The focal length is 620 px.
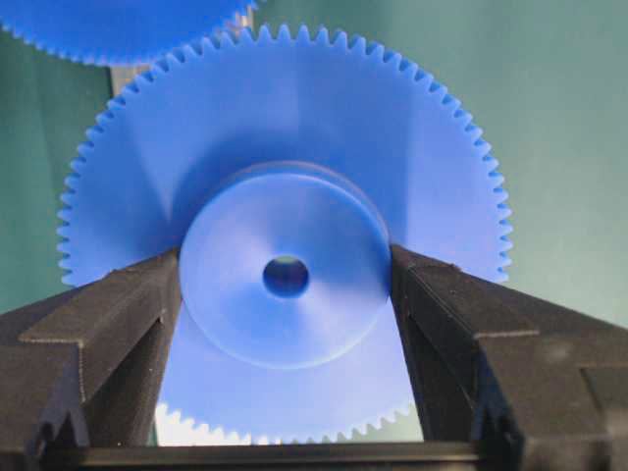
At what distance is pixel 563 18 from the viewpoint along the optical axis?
0.29 meters

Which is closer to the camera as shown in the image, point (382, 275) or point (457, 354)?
point (457, 354)

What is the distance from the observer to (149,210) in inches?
6.62

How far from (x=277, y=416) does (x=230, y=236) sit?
0.06 meters

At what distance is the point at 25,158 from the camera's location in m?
0.31

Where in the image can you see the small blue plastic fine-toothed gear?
(286, 255)

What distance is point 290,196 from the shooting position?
0.492 feet

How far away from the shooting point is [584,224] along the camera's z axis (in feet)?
1.03

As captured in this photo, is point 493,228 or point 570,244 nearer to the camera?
point 493,228

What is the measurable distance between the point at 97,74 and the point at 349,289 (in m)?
0.20

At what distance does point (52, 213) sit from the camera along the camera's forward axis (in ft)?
1.04

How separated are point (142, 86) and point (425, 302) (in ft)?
0.29

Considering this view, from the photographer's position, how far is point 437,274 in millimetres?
132

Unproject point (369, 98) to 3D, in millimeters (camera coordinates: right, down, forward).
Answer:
(17, -34, 160)

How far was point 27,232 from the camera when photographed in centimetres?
32.0

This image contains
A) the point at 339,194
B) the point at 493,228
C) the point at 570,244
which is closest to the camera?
the point at 339,194

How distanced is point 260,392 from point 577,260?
20.8 cm

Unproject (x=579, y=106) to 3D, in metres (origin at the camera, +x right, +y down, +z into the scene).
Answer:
(0.133, -0.060, 0.298)
